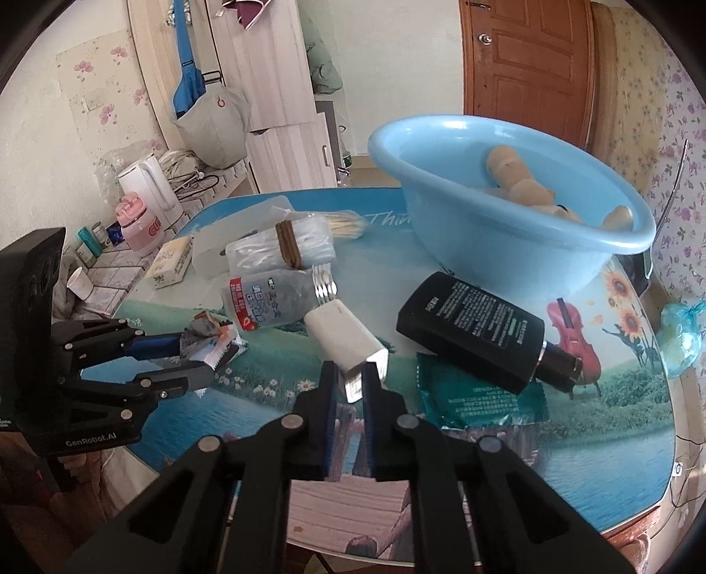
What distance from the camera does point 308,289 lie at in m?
0.177

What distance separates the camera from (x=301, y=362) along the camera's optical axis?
17.1cm

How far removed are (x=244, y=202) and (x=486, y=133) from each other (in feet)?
1.091

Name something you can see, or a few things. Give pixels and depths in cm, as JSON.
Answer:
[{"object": "white charger", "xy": [344, 336], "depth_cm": 13.4}, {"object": "black bottle", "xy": [472, 327], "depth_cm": 14.0}, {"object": "green sachet", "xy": [476, 402], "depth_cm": 12.8}, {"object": "blue basin", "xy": [486, 238], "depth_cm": 13.8}]

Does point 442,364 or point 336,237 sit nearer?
point 442,364

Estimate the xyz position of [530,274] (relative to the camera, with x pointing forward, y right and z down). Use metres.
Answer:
(0.141, 0.112, -0.014)

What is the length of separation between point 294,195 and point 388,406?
1.029 ft

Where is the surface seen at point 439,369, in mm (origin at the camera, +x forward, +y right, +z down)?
(144, 51, 41)

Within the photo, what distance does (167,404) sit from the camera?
0.512ft

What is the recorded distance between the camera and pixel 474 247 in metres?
0.152

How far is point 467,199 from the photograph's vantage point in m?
0.110

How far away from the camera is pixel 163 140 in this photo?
0.841 m

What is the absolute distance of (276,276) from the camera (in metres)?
0.175

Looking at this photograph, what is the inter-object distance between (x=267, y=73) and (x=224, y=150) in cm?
31.2

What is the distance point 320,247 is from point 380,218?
112 millimetres

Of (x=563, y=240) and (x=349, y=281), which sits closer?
(x=563, y=240)

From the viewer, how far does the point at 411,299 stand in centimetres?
15.8

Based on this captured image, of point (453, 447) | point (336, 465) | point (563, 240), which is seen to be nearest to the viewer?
point (453, 447)
